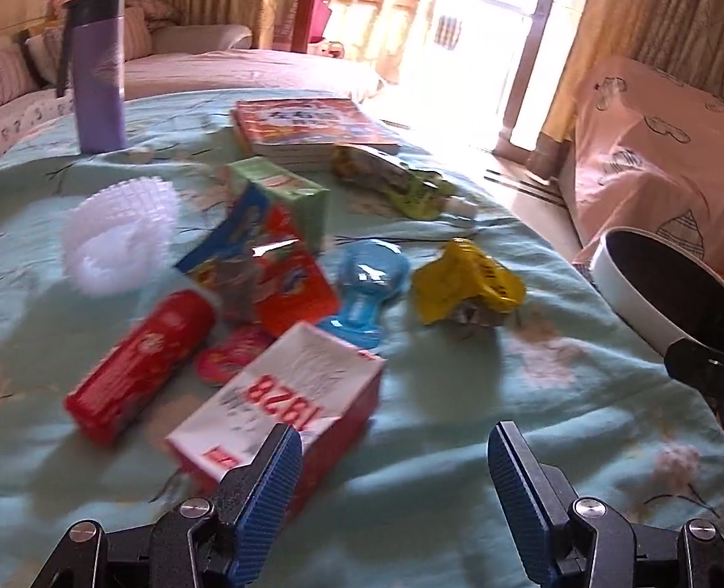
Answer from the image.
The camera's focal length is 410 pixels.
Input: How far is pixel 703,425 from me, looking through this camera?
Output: 7.5 inches.
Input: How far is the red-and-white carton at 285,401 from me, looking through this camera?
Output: 6.1 inches.
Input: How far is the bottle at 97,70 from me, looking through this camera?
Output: 12.6 inches.
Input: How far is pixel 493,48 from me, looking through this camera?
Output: 114.2 inches.
